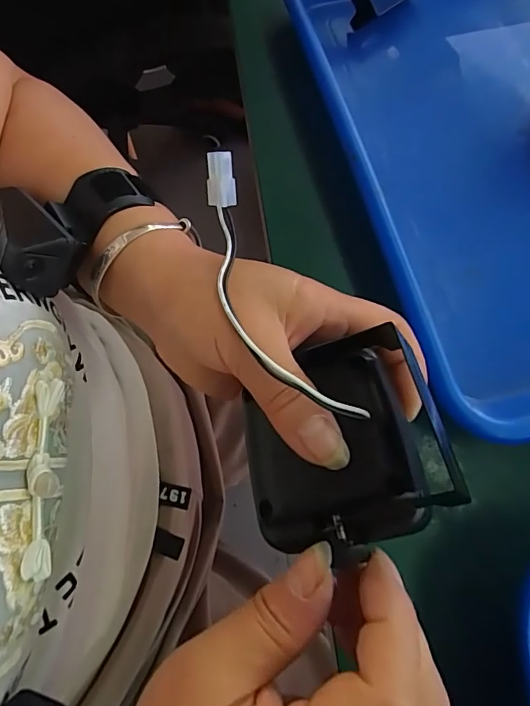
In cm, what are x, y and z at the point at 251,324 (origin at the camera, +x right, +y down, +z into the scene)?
(-0.6, -1.4, 18.5)

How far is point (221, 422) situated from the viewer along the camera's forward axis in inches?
17.67

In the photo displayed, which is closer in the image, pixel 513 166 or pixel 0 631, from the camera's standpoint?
pixel 0 631

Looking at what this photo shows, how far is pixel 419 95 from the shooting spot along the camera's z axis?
298 mm

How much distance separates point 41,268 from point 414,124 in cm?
25.3

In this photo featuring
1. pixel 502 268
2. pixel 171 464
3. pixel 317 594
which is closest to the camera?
pixel 317 594

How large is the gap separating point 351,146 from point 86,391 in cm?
20.9

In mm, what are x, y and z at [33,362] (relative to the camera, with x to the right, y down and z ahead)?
(-103, 2, 200)

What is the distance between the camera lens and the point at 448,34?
12.10 inches

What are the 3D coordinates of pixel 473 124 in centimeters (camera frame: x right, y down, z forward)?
(13.7, -15.4, 30.1)

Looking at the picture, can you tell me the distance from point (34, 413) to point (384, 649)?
0.496 ft

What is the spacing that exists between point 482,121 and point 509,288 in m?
0.115

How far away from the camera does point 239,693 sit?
169 mm

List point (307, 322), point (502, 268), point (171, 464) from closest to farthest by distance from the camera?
1. point (307, 322)
2. point (502, 268)
3. point (171, 464)

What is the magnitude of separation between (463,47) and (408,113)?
7.0 cm

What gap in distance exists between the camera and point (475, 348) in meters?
0.274

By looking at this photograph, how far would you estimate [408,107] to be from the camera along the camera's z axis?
29.7 cm

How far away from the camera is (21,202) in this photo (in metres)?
0.232

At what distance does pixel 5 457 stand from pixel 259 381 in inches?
4.26

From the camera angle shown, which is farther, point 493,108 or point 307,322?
point 493,108

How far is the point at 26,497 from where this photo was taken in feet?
0.655

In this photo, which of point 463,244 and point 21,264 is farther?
point 463,244

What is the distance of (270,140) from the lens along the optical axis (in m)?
0.292
